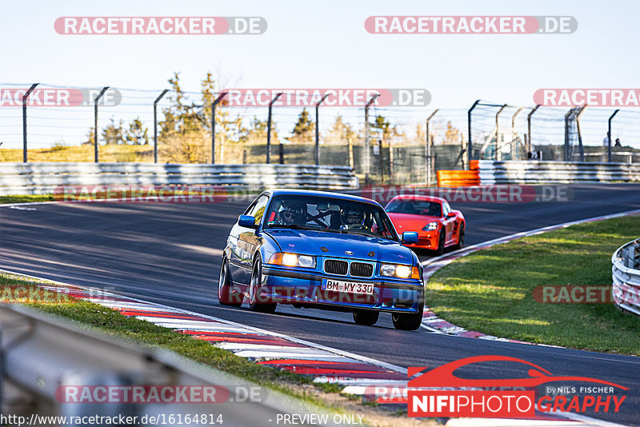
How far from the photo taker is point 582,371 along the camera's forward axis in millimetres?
6539

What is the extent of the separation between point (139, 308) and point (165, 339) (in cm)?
204

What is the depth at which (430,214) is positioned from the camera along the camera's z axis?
1819 cm

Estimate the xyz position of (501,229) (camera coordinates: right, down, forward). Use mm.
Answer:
(5117, 441, 22344)

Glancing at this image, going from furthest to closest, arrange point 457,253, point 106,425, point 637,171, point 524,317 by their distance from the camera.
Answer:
point 637,171
point 457,253
point 524,317
point 106,425

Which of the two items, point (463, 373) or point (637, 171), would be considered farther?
point (637, 171)

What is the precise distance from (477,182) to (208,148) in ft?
114

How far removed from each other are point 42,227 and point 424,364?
13251 millimetres

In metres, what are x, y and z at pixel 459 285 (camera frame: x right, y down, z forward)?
(2.73, 1.40, 15.48)

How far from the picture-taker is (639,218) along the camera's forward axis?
23641 millimetres

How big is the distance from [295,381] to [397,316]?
4008 mm

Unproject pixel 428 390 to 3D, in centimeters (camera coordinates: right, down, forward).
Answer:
(68, 112, 498)

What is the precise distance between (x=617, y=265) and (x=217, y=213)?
1164 cm

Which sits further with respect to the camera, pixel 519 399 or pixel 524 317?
pixel 524 317

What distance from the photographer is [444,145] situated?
41625mm

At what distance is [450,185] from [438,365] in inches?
1042

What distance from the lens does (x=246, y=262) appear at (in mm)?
9102

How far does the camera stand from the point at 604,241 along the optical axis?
20031mm

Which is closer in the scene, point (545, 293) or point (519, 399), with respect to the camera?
point (519, 399)

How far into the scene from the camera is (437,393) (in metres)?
4.90

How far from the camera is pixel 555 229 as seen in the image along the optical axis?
22.1 meters

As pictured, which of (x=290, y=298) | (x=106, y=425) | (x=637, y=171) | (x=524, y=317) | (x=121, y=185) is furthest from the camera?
(x=637, y=171)

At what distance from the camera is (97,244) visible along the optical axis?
1600cm
